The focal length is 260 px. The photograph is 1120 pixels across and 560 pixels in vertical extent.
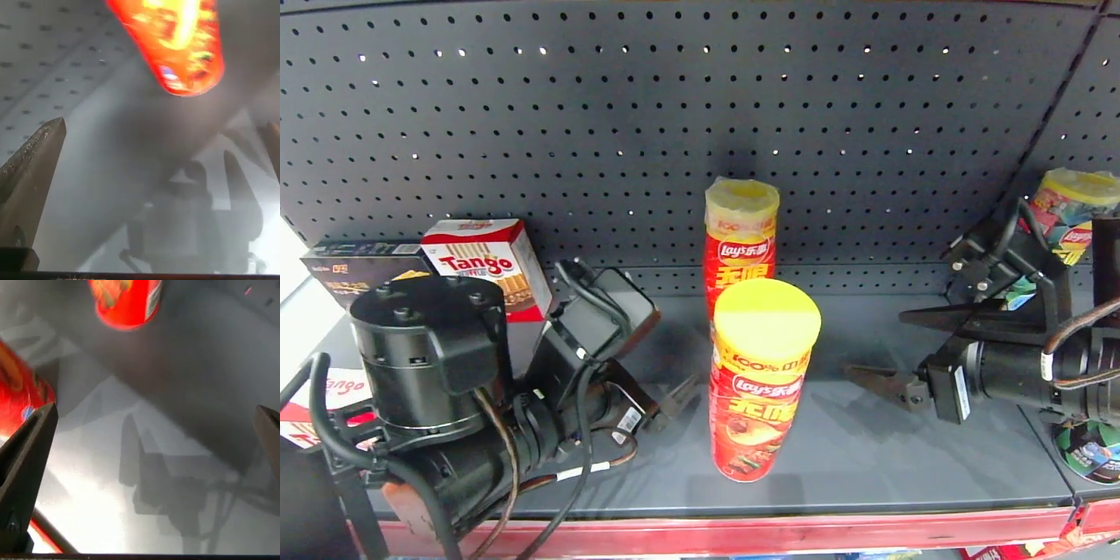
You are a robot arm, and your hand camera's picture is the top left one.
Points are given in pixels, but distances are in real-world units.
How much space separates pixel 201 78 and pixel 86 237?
0.595ft

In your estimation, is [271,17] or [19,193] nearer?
[19,193]

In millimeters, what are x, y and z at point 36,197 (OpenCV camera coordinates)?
(-39, 22, 95)

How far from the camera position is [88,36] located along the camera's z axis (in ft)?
0.876

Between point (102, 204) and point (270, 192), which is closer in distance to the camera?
point (270, 192)

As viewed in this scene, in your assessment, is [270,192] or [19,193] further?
[270,192]

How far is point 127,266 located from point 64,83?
7.77 inches

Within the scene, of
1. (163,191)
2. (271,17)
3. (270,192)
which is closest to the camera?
(270,192)

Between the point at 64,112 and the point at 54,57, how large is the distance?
70mm

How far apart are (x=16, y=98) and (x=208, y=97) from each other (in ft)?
0.634

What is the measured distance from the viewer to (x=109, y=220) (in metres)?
0.231

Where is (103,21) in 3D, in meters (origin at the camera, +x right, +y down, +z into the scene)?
(-0.038, -0.124, 0.267)

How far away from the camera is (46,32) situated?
240 millimetres

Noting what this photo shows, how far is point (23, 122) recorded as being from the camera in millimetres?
282

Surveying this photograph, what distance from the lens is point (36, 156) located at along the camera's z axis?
97mm

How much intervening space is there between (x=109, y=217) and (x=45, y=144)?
0.479ft

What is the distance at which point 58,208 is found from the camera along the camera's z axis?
257 millimetres

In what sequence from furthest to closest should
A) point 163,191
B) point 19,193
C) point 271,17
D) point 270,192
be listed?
point 271,17 → point 163,191 → point 270,192 → point 19,193

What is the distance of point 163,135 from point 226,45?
4.80 inches

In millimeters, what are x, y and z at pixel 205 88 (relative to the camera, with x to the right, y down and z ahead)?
(66, -51, 253)

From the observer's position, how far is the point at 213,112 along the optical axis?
0.242m

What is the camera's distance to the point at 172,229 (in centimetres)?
20.7

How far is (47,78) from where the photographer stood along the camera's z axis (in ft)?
0.880
